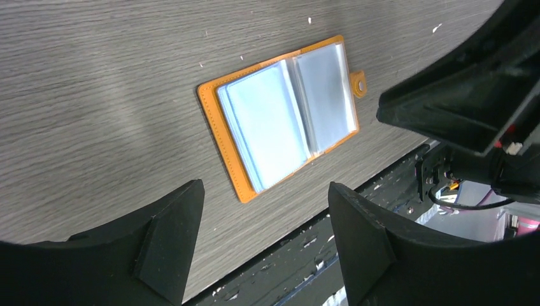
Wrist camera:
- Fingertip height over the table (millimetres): 81
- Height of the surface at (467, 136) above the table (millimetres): 116
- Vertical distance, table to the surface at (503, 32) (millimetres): 127
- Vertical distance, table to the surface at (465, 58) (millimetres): 110
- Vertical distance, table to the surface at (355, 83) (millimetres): 21
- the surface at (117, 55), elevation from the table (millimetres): 0
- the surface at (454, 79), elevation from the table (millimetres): 111
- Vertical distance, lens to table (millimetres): 201
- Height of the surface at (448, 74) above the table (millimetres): 104
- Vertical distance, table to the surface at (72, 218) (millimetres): 0
